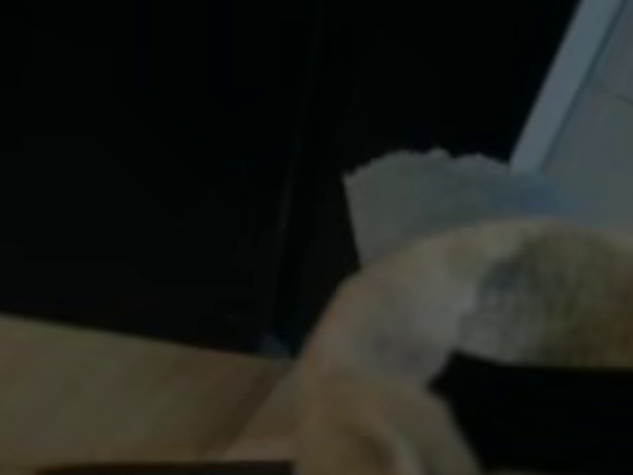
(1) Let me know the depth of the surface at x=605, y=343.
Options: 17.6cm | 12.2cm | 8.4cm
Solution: 8.4cm
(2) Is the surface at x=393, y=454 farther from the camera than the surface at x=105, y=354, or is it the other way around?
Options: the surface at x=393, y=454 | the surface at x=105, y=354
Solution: the surface at x=105, y=354
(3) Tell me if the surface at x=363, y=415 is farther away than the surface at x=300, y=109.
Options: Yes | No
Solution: No
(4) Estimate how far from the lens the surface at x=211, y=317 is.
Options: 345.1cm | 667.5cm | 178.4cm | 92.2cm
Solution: 92.2cm
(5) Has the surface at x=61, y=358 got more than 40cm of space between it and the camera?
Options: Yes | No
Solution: Yes
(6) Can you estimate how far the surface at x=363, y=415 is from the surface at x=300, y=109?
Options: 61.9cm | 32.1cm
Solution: 61.9cm
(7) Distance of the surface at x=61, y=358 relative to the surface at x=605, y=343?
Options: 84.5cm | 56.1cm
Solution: 84.5cm
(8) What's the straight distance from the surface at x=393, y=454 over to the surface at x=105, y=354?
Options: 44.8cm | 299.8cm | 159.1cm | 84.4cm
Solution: 84.4cm
